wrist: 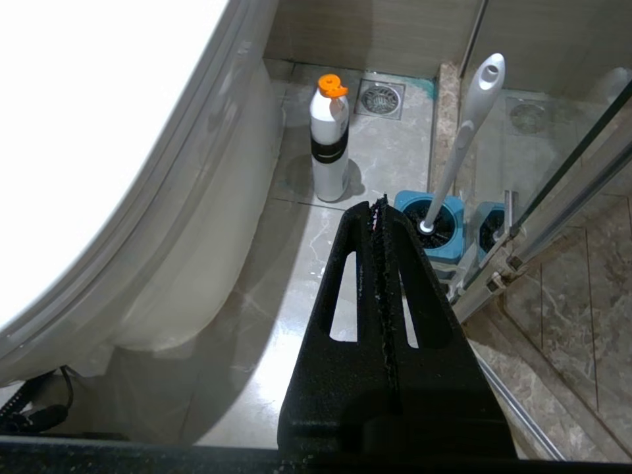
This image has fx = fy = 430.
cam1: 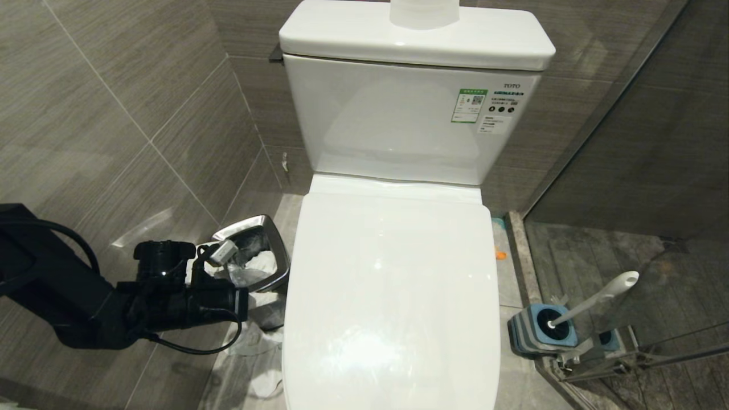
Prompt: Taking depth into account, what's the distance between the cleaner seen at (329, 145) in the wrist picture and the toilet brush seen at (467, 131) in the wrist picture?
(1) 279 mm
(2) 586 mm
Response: (1) 279 mm

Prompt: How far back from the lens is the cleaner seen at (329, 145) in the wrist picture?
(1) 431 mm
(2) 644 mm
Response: (2) 644 mm

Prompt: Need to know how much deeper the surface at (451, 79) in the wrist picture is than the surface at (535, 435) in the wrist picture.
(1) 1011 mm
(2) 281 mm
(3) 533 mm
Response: (2) 281 mm

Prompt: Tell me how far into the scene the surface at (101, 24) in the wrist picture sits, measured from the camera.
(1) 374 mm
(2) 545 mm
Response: (1) 374 mm

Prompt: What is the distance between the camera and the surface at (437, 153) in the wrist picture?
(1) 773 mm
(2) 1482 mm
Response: (1) 773 mm

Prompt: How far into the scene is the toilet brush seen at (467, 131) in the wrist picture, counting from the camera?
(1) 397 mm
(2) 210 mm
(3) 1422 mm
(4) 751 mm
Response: (1) 397 mm

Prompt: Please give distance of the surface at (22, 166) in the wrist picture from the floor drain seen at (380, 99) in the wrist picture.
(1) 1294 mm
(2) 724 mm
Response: (2) 724 mm

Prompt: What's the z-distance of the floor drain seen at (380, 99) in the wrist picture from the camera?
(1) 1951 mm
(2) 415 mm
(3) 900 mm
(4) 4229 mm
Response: (3) 900 mm

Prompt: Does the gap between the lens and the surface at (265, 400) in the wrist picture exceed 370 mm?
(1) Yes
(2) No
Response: (1) Yes

